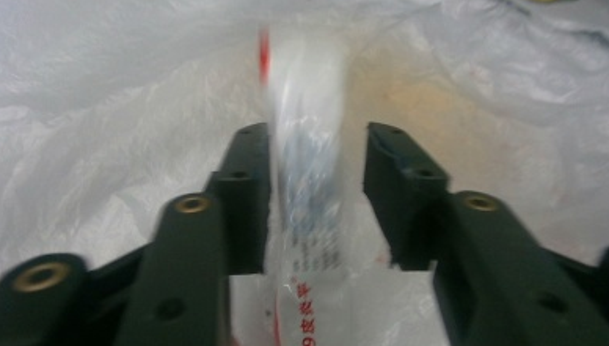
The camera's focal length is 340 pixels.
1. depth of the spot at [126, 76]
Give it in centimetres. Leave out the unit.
15.2
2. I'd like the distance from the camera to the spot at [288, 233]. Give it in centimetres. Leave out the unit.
10.7
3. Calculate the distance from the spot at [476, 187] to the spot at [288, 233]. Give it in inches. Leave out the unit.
4.1
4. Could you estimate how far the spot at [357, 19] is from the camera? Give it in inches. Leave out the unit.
9.1
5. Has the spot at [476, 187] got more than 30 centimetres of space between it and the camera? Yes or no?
No
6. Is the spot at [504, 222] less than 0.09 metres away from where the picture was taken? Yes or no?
Yes
